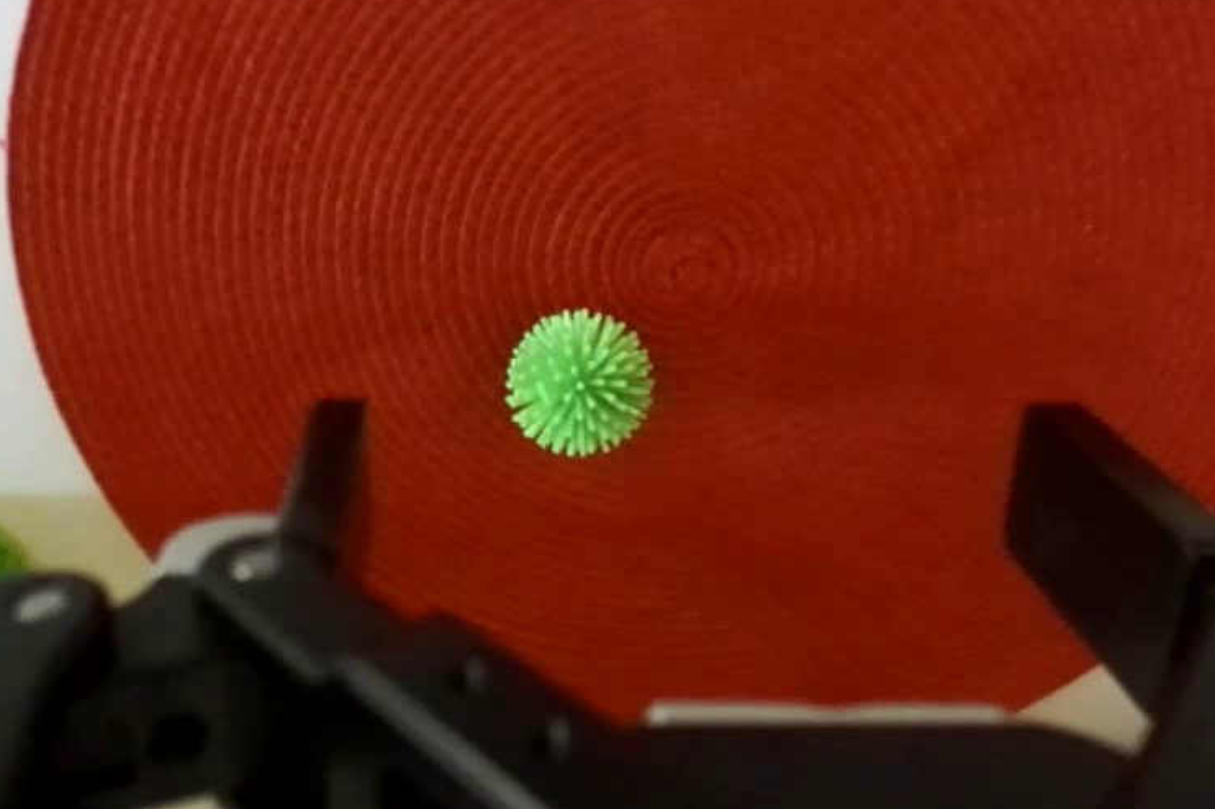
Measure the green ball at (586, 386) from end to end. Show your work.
Physical size ≈ 3.8 cm
Endpoints: (511, 358), (646, 409)
Size in pixels = √((646 - 511)² + (409 - 358)²) = 144 px
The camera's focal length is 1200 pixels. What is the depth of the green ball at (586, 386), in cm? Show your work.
Depth = focal length × physical size / size in pixels = 1200 × 3.8 / 144 = 31.7 cm
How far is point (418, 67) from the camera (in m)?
0.31
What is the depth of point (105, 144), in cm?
32.6
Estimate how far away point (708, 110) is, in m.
0.31
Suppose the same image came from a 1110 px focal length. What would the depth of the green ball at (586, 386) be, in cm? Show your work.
Depth = focal length × physical size / size in pixels = 1110 × 3.8 / 144 = 29.3 cm
